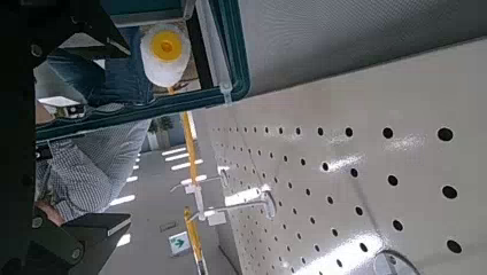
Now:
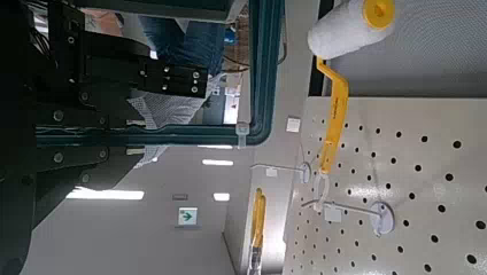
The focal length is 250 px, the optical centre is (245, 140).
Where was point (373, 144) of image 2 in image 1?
[247, 142]
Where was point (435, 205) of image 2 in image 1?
[287, 183]
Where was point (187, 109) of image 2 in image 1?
[132, 144]
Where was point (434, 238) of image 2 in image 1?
[294, 211]
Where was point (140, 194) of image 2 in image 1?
[128, 237]
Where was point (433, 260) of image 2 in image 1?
[299, 228]
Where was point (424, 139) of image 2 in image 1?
[268, 129]
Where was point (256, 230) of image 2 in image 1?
[194, 246]
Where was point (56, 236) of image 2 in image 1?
out of view
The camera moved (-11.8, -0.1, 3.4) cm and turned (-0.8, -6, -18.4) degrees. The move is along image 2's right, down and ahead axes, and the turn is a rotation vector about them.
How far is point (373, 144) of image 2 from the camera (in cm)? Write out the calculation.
In image 1: (247, 142)
Lens distortion: small
Without the rotation = (247, 142) rotated by (0.8, 6, 18.4) degrees = (273, 143)
Disparity in x = 273 - 373 = -100 px
Pixels from centre = 273 - 245 = 28 px
Depth = (focal length * move right - pixels from centre * move ahead) / disparity = (250 * (-11.8) - 28 * 3.4) / (-100) = (-2950 - 95.2) / (-100) = -3045.2 / (-100) = 30.5 cm
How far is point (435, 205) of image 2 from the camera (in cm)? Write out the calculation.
In image 1: (287, 183)
Lens distortion: small
Without the rotation = (287, 183) rotated by (0.8, 6, 18.4) degrees = (298, 196)
Disparity in x = 298 - 435 = -137 px
Pixels from centre = 298 - 245 = 53 px
Depth = (focal length * move right - pixels from centre * move ahead) / disparity = (250 * (-11.8) - 53 * 3.4) / (-137) = (-2950 - 180.2) / (-137) = -3130.2 / (-137) = 22.8 cm
